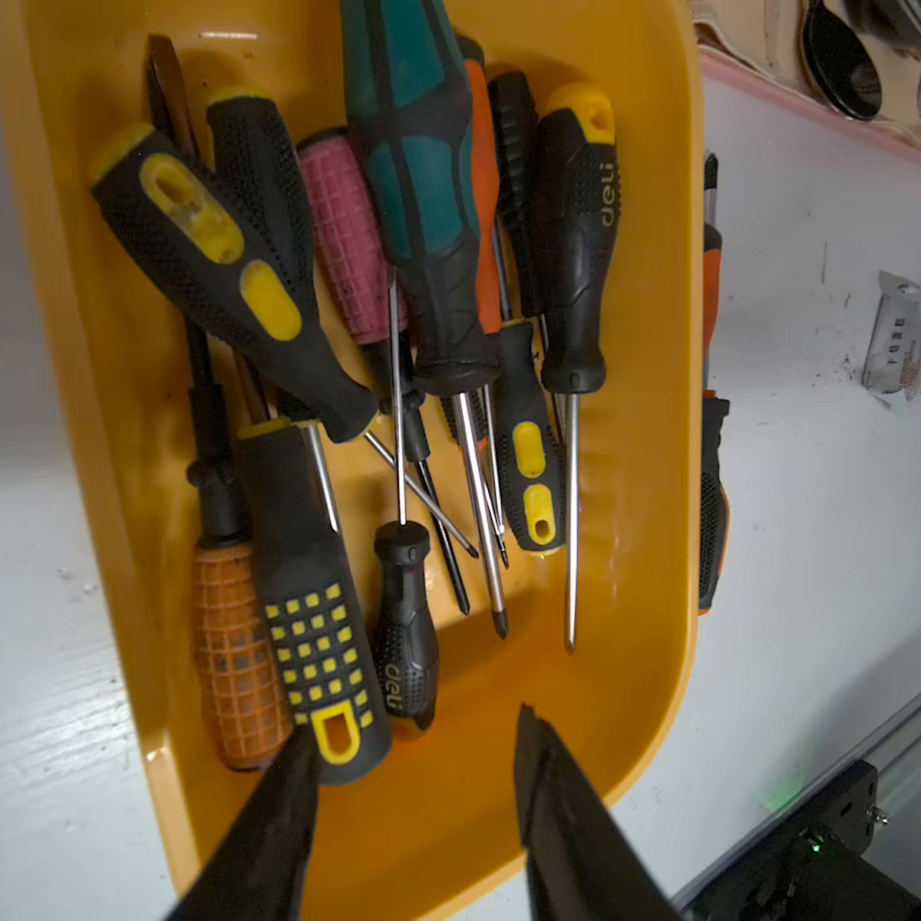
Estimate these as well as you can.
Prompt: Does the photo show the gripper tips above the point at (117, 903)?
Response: yes

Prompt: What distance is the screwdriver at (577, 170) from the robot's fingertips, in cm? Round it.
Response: 15

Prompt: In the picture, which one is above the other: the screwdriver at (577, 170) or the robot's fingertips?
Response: the screwdriver at (577, 170)

